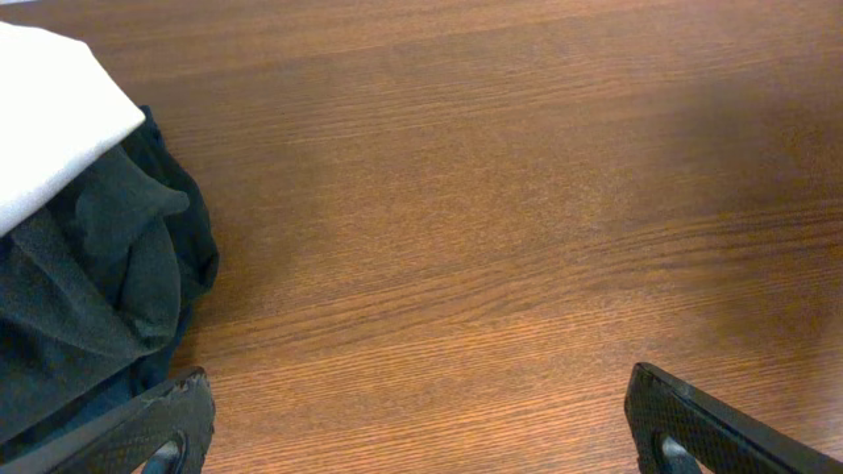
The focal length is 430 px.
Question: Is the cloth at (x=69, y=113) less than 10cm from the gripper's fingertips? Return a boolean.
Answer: False

